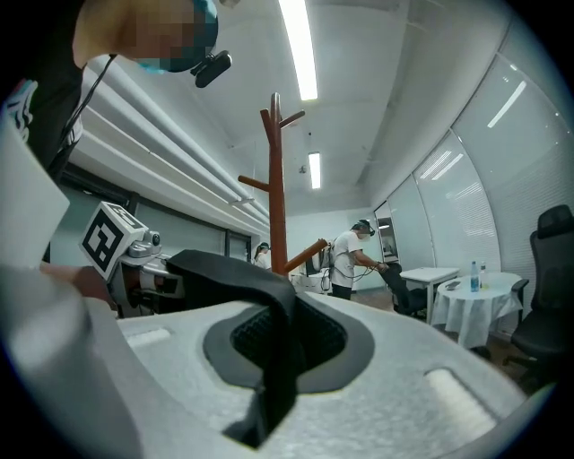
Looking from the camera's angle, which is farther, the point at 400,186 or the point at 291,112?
the point at 400,186

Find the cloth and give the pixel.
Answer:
[241,274]

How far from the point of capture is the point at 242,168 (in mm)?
2762

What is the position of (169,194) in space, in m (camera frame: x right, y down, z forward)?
(-1.295, -0.354, 1.146)

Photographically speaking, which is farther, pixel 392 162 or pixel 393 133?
pixel 392 162

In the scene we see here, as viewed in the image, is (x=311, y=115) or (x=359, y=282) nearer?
(x=311, y=115)

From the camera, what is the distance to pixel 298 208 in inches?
178.02

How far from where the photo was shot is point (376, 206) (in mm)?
3662

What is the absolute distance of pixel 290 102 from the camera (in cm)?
168.1

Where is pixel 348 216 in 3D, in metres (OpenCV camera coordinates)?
(1.869, -0.338, 4.127)

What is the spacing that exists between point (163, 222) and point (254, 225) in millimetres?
1964

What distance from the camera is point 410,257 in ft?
7.331

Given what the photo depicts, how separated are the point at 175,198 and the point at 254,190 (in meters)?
2.112

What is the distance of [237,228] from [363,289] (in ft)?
12.525

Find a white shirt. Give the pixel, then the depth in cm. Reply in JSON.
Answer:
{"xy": [351, 261], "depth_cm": 156.8}

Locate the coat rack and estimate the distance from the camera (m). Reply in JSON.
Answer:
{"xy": [276, 197], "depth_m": 0.283}

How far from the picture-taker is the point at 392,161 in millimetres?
2436

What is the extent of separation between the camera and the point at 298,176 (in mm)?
3696

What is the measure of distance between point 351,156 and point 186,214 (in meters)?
3.694

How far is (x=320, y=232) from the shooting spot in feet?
13.672
